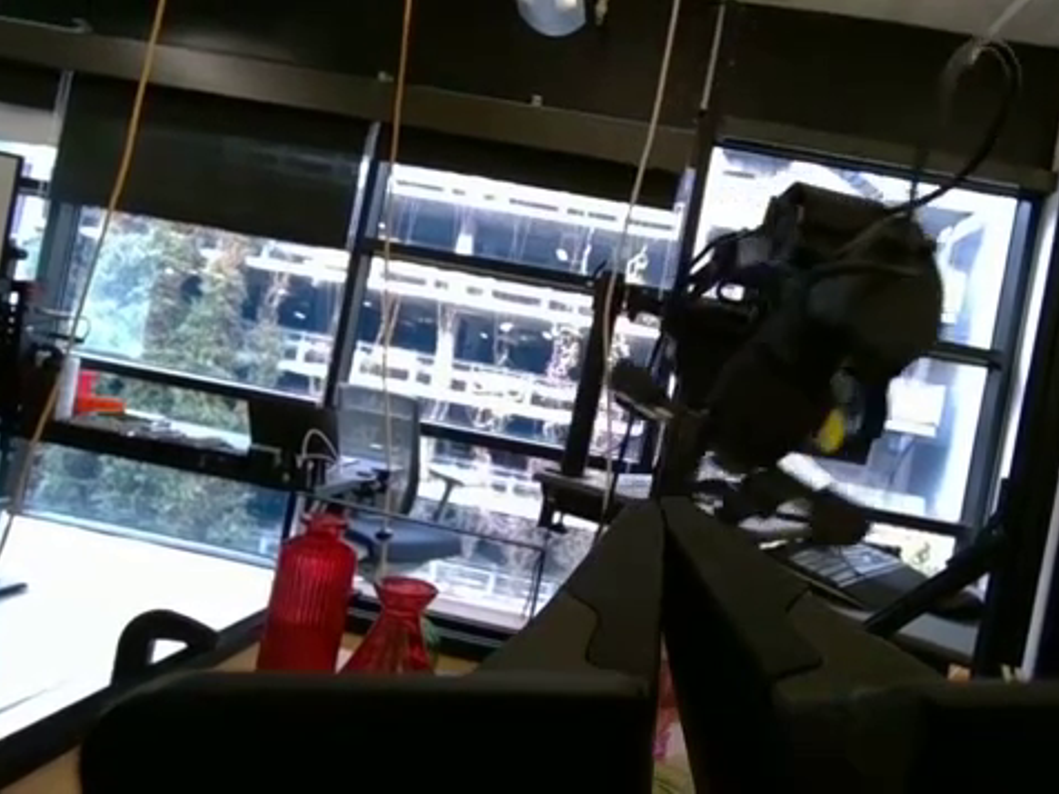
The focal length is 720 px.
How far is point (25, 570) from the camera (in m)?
2.730
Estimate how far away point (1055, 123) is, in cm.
318.9
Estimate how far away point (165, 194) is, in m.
3.275
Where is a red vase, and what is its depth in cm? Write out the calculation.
Location: (305, 614)
Endpoints: (273, 587), (347, 602)
Span in pixels = sqrt((347 - 273)^2 + (602 - 587)^2) = 76 px
Actual span ≈ 4.3 cm
Distance = focal length * actual span / span in pixels = 720 * 4.3 / 76 = 40.7 cm
